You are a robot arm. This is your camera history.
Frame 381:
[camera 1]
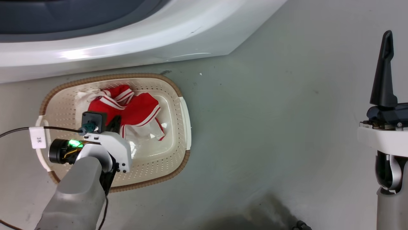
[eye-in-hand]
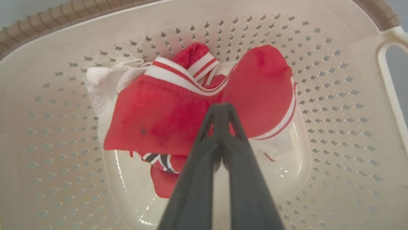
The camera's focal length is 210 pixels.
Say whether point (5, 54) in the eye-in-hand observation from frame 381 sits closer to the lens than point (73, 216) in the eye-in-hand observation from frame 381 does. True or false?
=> True
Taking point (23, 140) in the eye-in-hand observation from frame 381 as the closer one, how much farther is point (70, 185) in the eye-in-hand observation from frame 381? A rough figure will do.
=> 4 centimetres
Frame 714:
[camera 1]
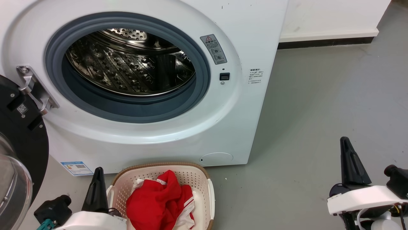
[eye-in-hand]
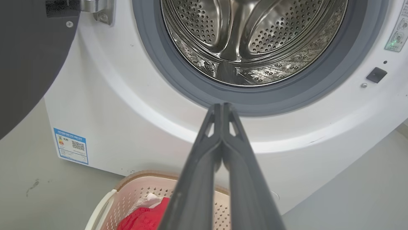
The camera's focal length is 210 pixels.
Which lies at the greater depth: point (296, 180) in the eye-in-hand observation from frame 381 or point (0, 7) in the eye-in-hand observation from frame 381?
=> Point (296, 180) in the eye-in-hand observation from frame 381
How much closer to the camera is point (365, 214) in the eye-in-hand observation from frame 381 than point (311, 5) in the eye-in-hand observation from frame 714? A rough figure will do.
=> 40 centimetres
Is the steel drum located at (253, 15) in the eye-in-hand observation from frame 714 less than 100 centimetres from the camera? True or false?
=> True
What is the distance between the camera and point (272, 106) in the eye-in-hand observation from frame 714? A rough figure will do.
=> 36 centimetres
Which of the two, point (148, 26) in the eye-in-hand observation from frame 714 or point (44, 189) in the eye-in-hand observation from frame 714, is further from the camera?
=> Point (44, 189) in the eye-in-hand observation from frame 714
